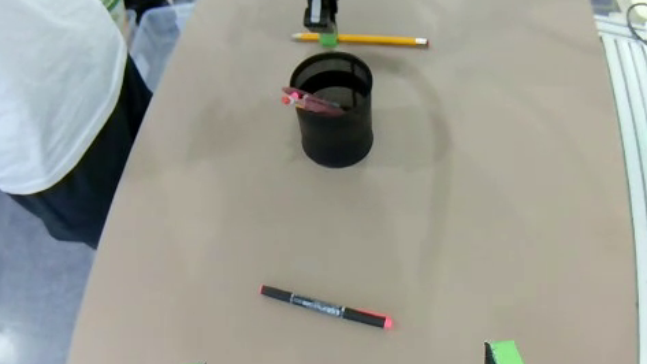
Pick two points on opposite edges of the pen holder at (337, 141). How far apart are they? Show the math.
Actual size ≈ 12.5 cm
Opposite edges: (330, 52), (333, 167)
Size in pixels = √((333 - 330)² + (167 - 52)²) = 115 px
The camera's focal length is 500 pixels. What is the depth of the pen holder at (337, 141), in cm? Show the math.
Distance from the camera = focal length · actual size / size in pixels = 500 · 12.5 / 115 = 54.3 cm
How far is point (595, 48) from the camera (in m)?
0.61
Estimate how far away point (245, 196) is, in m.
0.55
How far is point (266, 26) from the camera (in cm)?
64.8
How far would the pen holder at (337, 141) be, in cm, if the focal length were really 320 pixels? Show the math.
Distance from the camera = focal length · actual size / size in pixels = 320 · 12.5 / 115 = 34.8 cm
